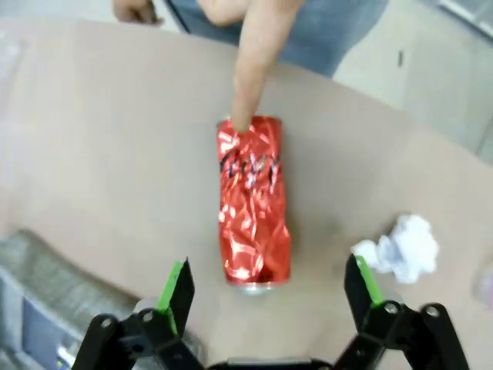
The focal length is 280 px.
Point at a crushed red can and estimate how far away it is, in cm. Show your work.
Position in the image: (254, 234)
Endpoints: (220, 207), (285, 202)
Size in pixels = √((285 − 220)² + (207 − 202)²) = 65 px
Real size ≈ 4.7 cm
Depth = focal length × real size ÷ size in pixels = 280 × 4.7 ÷ 65 = 20.2 cm
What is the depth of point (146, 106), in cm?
25.5
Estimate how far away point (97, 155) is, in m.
0.261
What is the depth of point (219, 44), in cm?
24.8
